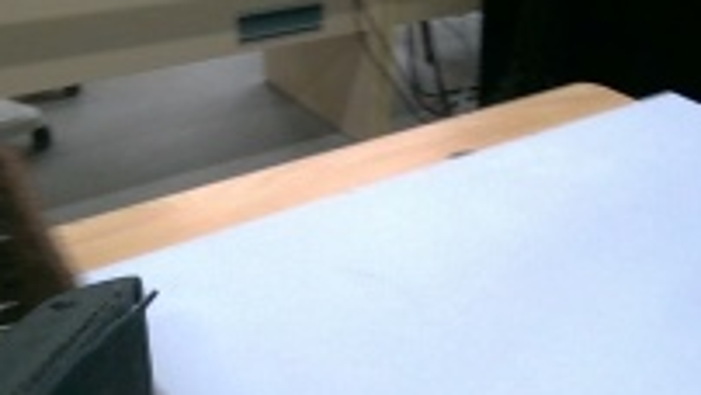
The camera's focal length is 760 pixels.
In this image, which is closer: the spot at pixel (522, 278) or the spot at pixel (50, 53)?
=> spot at pixel (522, 278)
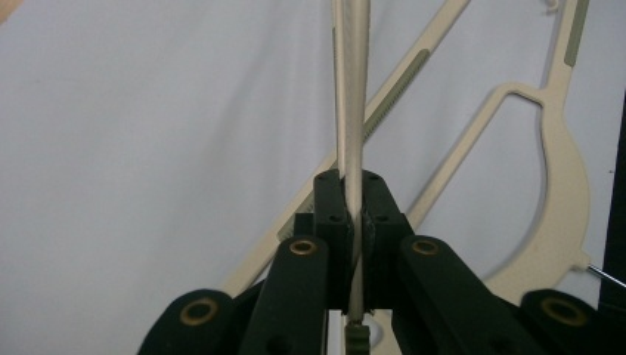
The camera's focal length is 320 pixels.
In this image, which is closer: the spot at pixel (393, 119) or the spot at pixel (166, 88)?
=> spot at pixel (393, 119)
